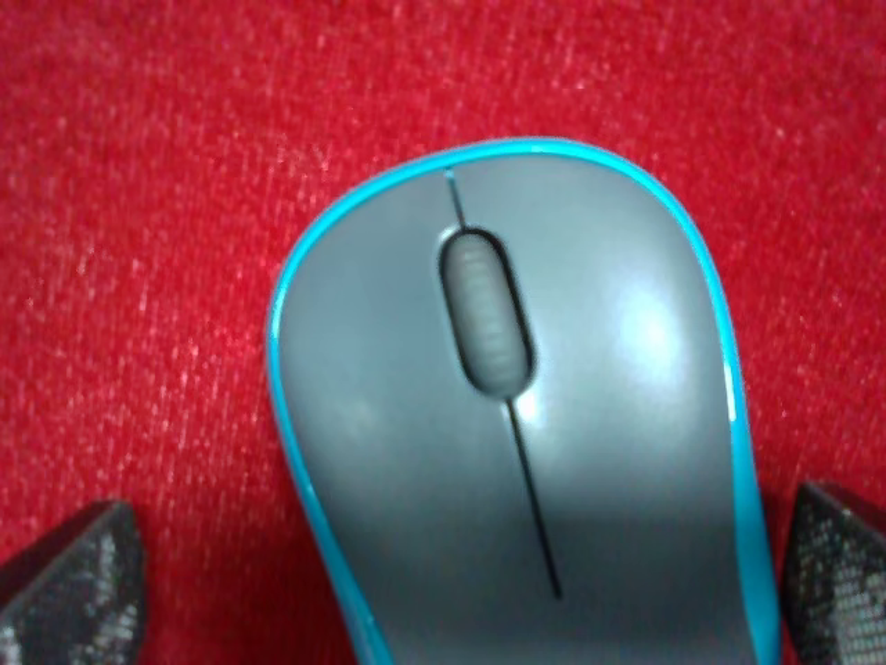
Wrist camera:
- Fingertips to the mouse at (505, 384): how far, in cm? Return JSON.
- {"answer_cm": 3.2}
